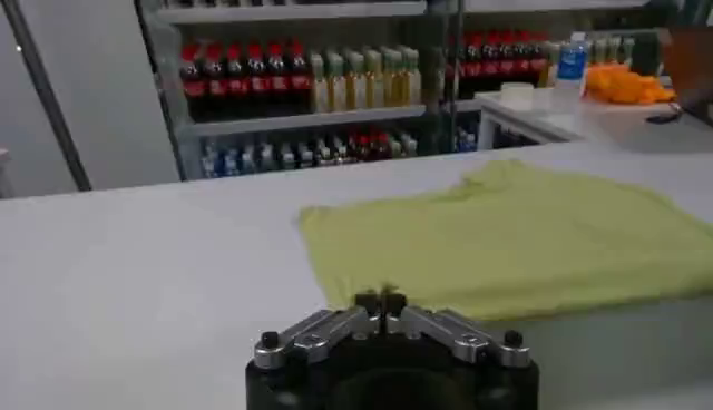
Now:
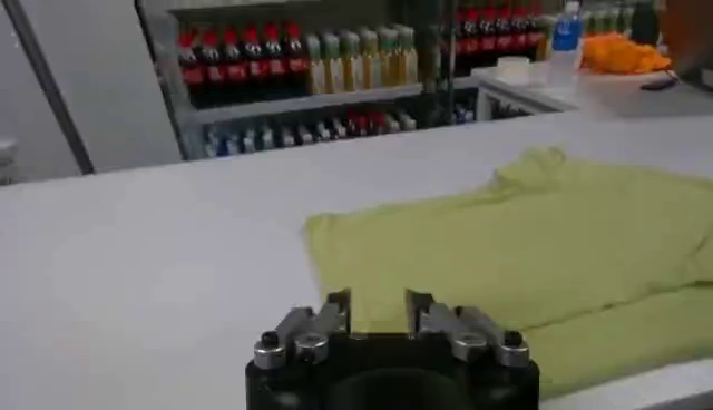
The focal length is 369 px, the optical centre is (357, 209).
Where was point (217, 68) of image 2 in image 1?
[219, 82]
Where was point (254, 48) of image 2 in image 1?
[257, 64]
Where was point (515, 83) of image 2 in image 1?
[518, 109]
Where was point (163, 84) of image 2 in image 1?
[162, 97]
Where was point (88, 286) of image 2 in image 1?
[68, 320]
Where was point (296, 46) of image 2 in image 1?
[300, 63]
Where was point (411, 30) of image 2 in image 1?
[415, 52]
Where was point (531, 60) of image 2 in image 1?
[535, 87]
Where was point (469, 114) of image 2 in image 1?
[471, 137]
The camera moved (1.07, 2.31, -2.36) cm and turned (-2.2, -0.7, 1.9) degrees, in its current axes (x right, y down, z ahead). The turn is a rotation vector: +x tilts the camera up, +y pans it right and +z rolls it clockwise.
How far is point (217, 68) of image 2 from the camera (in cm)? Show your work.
Same point in image 1: (219, 82)
Lens distortion: small
Corrected for the turn = (219, 82) rotated by (2.2, 0.7, -1.9) degrees = (218, 71)
Shift in y = 71 - 68 = 3 px, too small to triangulate
Depth: about 127.2 cm
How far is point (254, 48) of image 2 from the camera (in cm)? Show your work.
Same point in image 1: (257, 64)
Lens distortion: small
Corrected for the turn = (257, 64) rotated by (2.2, 0.7, -1.9) degrees = (255, 51)
Shift in y = 51 - 48 = 3 px, too small to triangulate
Depth: about 128.3 cm
